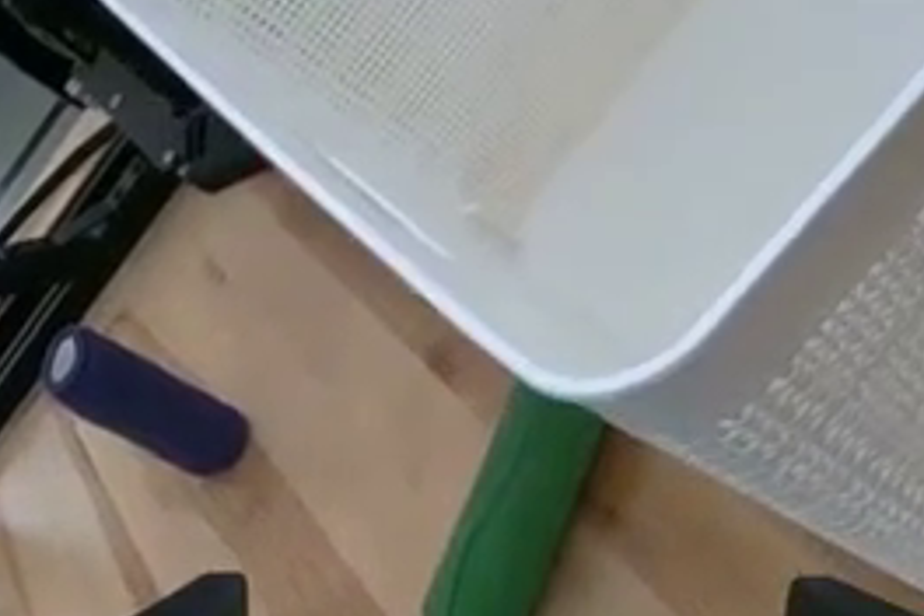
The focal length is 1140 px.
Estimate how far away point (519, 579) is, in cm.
41.8
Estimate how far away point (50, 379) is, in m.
0.522
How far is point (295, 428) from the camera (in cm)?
56.6
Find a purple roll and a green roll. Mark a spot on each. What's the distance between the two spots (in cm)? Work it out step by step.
Purple roll: pixel (148, 404), depth ≈ 54.0 cm
Green roll: pixel (512, 519), depth ≈ 42.0 cm
Difference in the image plane ≈ 16.8 cm
Depth difference = 54.0 - 42.0 = 12.0 cm
Distance = √(difference in the image plane² + depth difference²) = √(16.8² + 12.0²) = 20.6 cm
